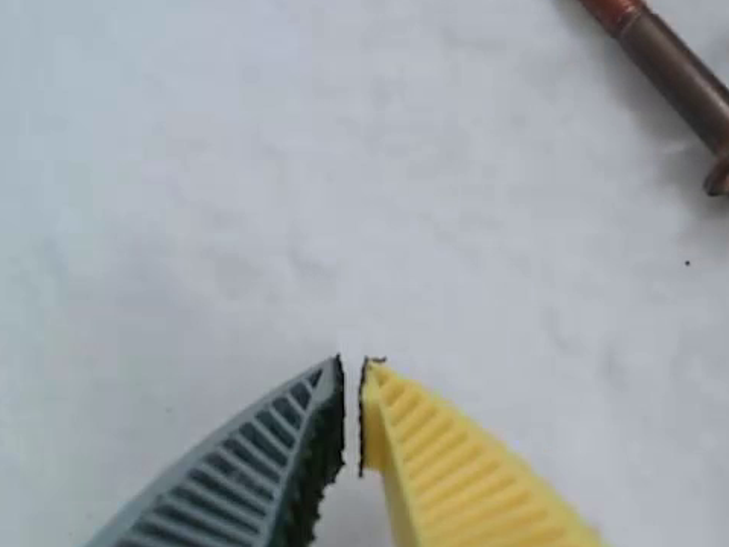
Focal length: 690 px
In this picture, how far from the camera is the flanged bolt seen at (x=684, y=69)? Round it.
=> Roughly 15 centimetres.
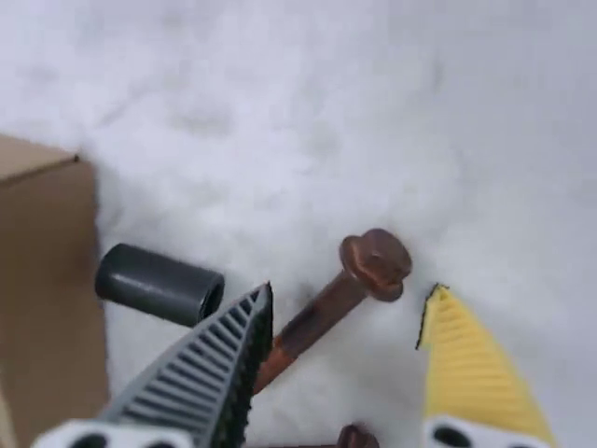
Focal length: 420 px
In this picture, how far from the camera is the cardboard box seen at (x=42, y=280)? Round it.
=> Roughly 13 centimetres.
